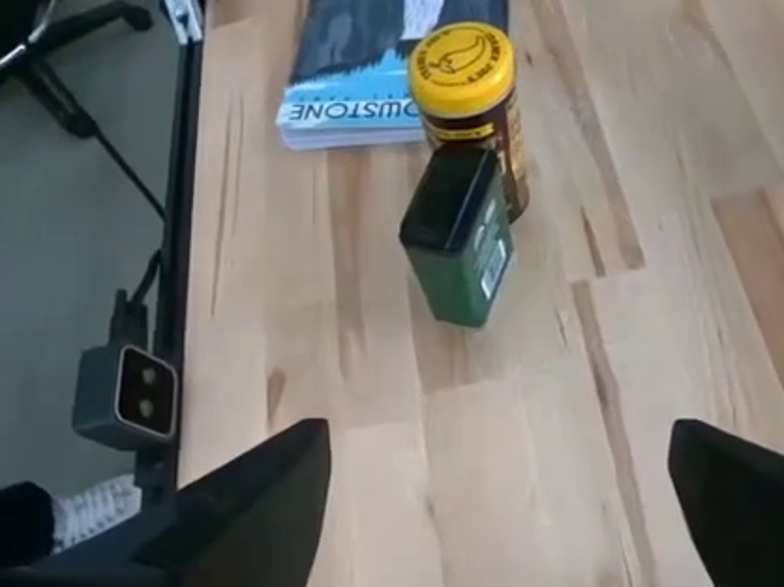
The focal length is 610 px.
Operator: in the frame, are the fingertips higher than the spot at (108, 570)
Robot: yes
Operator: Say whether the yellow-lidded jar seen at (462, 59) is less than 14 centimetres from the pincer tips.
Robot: no
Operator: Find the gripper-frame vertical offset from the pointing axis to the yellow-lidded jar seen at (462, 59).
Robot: up: 7.8 centimetres
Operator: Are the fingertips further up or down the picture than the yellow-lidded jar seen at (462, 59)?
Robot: down
